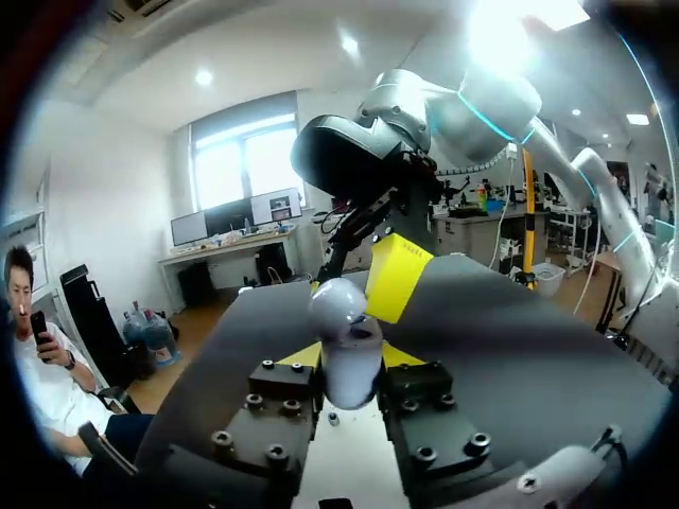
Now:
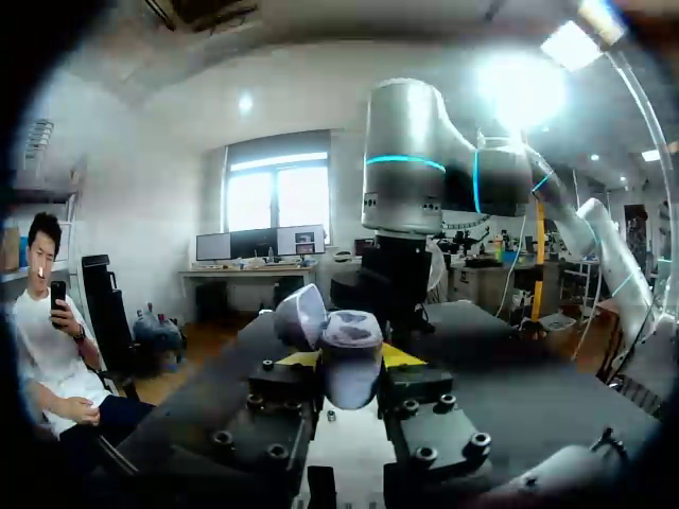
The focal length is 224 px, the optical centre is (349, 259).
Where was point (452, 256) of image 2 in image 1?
[434, 206]
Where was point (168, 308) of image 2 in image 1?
[153, 300]
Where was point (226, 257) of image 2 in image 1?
[203, 236]
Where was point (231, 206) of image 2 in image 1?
[201, 183]
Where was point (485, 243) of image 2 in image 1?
[466, 192]
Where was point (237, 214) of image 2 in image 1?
[208, 190]
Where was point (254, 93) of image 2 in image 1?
[212, 66]
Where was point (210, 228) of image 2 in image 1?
[183, 209]
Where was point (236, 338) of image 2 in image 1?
[216, 328]
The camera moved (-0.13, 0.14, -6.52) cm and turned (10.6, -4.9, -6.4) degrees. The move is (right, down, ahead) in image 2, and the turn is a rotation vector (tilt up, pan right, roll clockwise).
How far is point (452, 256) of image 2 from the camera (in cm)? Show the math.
Match in image 1: (434, 206)
Lens distortion: too large to triangulate
Depth by eye ≈ 173.7 cm
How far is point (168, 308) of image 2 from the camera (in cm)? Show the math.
Match in image 1: (153, 300)
Lens distortion: too large to triangulate
Depth by eye ≈ 193.8 cm
